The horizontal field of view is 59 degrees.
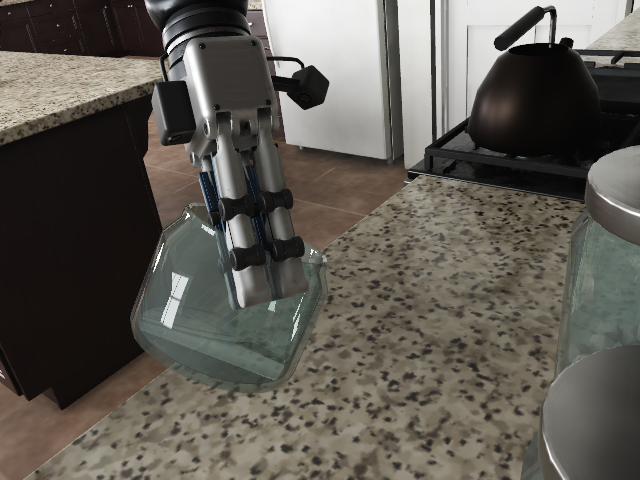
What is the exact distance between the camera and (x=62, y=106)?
65.34 inches

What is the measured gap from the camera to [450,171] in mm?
942

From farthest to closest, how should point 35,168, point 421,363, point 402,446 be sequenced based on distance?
1. point 35,168
2. point 421,363
3. point 402,446

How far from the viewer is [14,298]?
1659mm

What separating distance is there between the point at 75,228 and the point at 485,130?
4.412 ft

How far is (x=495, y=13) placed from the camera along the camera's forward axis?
2669mm

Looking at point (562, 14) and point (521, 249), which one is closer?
point (521, 249)

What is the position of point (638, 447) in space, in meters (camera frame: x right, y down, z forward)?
(0.132, 0.086, 0.235)

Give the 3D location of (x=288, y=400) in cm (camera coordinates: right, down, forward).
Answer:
(-2.9, 14.9, 53.0)

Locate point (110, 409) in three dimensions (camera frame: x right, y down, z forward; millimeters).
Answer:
(-680, 550, 1848)

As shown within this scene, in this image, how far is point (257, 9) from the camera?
356.6 cm

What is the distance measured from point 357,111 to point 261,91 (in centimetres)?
294.1

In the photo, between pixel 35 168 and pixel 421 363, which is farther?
pixel 35 168

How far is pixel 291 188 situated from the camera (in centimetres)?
323.8

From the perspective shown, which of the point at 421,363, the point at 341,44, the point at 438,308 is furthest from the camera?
the point at 341,44

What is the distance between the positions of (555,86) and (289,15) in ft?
8.733

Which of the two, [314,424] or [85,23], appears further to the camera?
[85,23]

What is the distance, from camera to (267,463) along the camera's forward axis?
47.0 centimetres

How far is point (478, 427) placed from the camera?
1.569 ft

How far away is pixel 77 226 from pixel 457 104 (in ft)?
6.668

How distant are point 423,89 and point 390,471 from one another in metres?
2.777

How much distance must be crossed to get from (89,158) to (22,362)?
2.133ft

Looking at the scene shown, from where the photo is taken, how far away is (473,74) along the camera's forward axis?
2882 millimetres
